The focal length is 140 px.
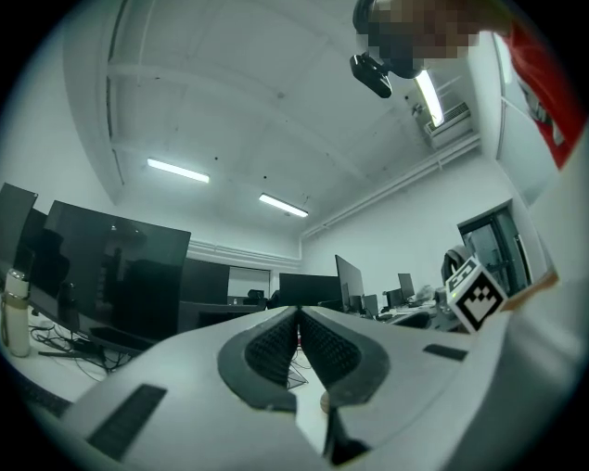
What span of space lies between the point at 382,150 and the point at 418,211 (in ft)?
4.508

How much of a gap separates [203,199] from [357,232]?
12.829ft

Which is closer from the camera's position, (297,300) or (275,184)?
(297,300)

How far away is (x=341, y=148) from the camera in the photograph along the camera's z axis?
2.297 meters

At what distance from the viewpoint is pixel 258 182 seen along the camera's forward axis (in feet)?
9.884

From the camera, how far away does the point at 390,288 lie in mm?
2251

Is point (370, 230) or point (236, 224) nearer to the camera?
point (370, 230)

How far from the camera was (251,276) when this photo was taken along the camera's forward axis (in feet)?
12.094

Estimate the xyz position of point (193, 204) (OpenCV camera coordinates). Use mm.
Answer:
(-2531, -781, 3025)

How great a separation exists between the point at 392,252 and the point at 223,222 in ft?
12.793

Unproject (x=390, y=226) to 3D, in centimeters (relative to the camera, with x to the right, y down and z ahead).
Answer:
(195.5, -18.0, 251.0)

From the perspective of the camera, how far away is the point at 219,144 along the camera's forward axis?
6.980 feet

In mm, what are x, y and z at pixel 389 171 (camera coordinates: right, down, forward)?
(2093, -1432, 2596)

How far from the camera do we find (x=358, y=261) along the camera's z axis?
113.88 inches

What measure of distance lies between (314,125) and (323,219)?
2425 mm

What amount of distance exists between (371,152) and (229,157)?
9.132 ft

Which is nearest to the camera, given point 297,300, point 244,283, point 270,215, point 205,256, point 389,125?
point 297,300

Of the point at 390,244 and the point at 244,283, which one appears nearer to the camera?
the point at 390,244

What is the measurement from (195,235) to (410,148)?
5.050m

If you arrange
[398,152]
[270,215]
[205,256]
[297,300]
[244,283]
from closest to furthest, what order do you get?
[297,300] → [398,152] → [205,256] → [244,283] → [270,215]

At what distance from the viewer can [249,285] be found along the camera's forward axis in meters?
3.564

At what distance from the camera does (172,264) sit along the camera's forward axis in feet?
0.960

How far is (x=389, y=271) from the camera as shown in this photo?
2.350m
